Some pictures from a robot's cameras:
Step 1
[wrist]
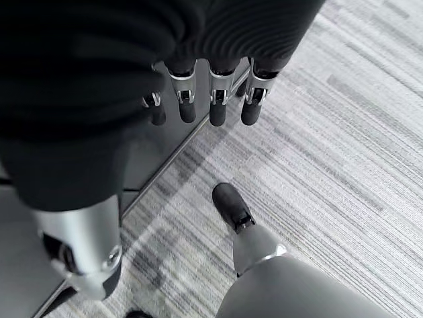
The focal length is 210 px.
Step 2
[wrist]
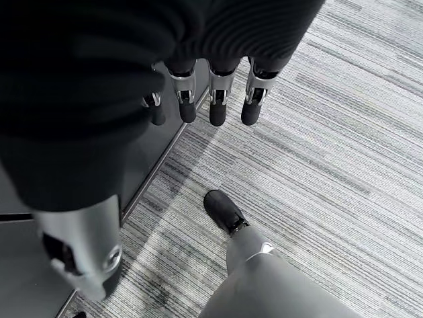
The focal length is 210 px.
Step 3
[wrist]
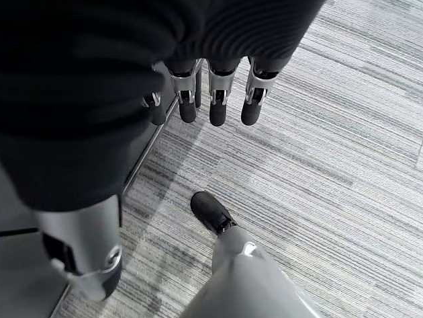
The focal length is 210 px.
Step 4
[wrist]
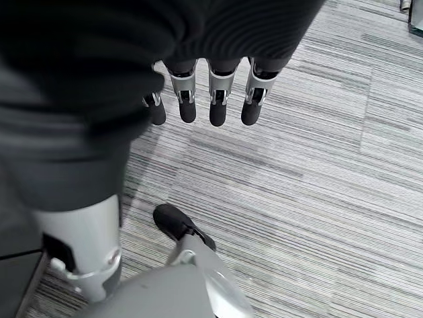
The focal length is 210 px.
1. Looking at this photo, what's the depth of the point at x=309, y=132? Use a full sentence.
The picture puts the point at x=309, y=132 at a depth of 632 mm.
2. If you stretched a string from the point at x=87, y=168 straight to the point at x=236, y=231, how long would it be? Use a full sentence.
A string stretched from the point at x=87, y=168 to the point at x=236, y=231 would measure 530 mm.
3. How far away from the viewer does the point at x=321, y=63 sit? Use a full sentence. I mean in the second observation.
From the lens, the point at x=321, y=63 is about 665 mm away.
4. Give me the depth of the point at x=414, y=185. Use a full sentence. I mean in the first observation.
Relative to the camera, the point at x=414, y=185 sits at a depth of 565 mm.
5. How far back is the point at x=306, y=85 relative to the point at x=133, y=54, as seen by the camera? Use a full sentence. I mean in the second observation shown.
How much farther the point at x=306, y=85 is than the point at x=133, y=54 from the camera: 593 mm.
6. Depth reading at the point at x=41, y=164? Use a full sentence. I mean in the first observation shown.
The point at x=41, y=164 is at a depth of 56 mm.
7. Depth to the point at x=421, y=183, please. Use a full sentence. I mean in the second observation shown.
Measured from the camera, the point at x=421, y=183 is 566 mm away.
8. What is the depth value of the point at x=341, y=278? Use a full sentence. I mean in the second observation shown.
The distance between the lens and the point at x=341, y=278 is 512 mm.
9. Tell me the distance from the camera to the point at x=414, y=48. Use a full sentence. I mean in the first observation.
The point at x=414, y=48 appears at a camera distance of 651 mm.
